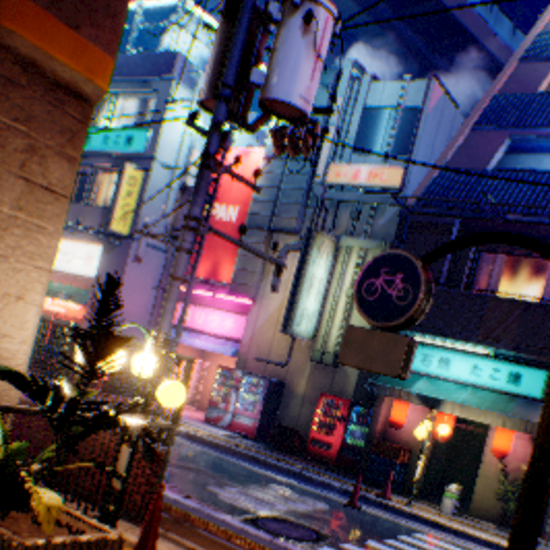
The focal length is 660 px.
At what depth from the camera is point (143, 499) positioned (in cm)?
773

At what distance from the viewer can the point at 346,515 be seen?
43.0 feet

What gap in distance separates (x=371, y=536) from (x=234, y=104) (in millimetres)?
7771

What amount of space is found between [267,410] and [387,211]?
24.5ft

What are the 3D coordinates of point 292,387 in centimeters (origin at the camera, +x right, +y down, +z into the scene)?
(64, 383, 2178)

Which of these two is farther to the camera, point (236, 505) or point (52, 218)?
point (236, 505)

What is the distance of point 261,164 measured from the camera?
24.9m

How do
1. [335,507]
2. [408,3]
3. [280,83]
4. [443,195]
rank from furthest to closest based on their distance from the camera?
[408,3] > [443,195] > [335,507] > [280,83]

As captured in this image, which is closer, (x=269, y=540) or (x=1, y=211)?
(x=1, y=211)

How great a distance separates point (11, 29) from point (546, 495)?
20.2ft

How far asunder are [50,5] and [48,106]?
900mm

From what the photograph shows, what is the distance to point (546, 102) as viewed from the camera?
1924 cm

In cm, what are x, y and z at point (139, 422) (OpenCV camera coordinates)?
(-111, 126, 554)

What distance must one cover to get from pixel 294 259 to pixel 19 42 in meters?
16.6

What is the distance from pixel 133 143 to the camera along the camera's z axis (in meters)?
26.8

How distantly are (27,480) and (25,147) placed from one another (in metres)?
3.40

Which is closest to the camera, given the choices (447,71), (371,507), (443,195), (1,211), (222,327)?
(1,211)

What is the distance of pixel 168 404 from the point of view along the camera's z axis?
6.53 m

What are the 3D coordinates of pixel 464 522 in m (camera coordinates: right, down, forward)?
(4.49, 5.85, 14.56)

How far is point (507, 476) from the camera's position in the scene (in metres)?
15.7

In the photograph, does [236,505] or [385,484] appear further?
[385,484]

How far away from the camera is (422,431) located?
48.2 ft

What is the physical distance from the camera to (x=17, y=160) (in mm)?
7064
